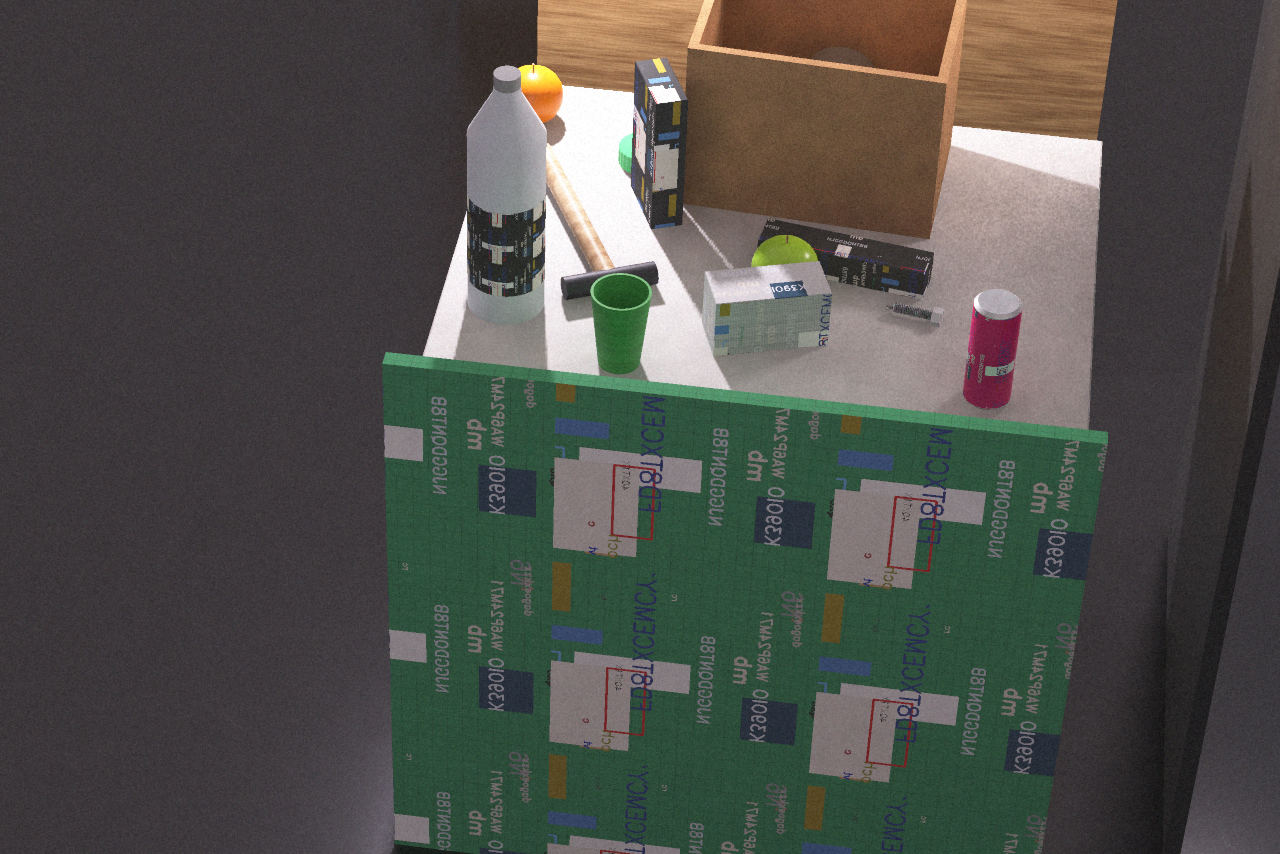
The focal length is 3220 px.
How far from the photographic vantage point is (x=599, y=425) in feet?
11.206

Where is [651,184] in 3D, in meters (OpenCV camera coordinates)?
(0.013, -0.283, 3.762)

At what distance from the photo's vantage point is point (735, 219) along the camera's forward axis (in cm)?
381.9

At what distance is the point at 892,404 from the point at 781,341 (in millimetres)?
152

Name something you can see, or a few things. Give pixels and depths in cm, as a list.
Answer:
- box (766, 308): 358.8 cm

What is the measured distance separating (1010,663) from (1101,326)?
4.092 feet

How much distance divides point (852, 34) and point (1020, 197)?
0.923 ft

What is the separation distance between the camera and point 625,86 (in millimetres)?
4391

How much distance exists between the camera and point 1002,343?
11.470 feet

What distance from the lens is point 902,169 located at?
3.746 meters

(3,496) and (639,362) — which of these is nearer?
(639,362)

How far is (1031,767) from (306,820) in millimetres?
889

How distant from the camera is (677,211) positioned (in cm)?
379.1

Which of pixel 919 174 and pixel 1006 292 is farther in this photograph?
pixel 919 174

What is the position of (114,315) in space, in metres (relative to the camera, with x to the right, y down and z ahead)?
(-0.759, -0.161, 4.649)

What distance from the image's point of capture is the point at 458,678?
12.089 ft

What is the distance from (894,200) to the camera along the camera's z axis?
3776 mm
